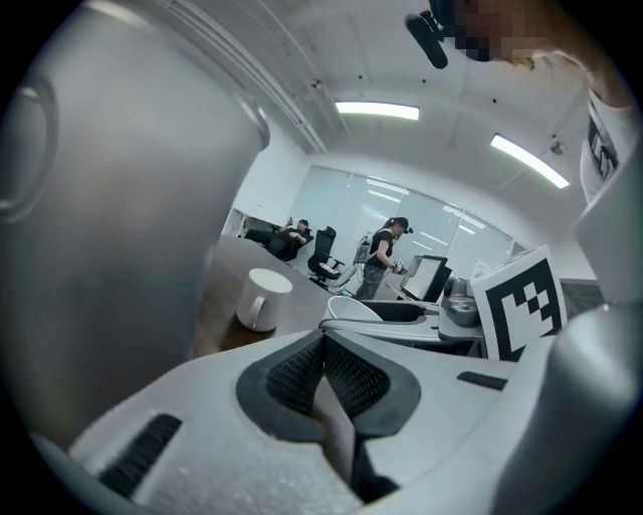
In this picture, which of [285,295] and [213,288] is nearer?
[285,295]

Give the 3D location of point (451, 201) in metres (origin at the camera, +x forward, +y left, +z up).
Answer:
(2.076, -2.264, 0.977)

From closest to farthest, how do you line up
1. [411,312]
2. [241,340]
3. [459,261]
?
[411,312]
[241,340]
[459,261]

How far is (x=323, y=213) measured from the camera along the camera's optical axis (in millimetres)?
3115

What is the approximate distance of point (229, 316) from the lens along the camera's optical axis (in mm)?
246

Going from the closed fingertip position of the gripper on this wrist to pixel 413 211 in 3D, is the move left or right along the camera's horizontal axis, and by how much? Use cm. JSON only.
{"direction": "right", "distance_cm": 161.0}

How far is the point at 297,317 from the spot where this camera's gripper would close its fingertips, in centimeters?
26.9

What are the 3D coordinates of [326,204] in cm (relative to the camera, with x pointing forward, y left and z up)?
(309.4, -9.4, 111.9)

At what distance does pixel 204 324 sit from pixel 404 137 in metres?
3.884

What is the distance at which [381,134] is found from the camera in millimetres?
2602

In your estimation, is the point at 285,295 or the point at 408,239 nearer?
the point at 285,295

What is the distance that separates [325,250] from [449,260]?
2152mm

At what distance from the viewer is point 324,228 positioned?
10.149ft

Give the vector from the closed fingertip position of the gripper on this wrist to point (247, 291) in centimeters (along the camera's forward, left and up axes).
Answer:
(12.3, 13.0, -0.2)

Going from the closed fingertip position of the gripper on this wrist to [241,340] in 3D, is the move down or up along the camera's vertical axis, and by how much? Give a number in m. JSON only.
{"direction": "down", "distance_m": 0.080}

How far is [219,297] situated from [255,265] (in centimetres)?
26.7

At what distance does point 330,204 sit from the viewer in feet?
10.036

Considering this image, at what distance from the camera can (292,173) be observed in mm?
3179

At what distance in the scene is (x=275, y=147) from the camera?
2.593 m

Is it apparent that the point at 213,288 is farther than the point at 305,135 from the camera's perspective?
No

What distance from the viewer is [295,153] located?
301.8 centimetres

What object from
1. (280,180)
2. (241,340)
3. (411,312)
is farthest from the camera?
(280,180)

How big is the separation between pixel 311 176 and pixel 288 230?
1556 millimetres

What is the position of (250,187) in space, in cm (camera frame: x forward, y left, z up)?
(260.3, 135.8, 134.5)

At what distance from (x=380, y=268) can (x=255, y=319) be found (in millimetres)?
1760

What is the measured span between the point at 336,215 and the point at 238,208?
1.916 meters

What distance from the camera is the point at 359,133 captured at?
110.58 inches
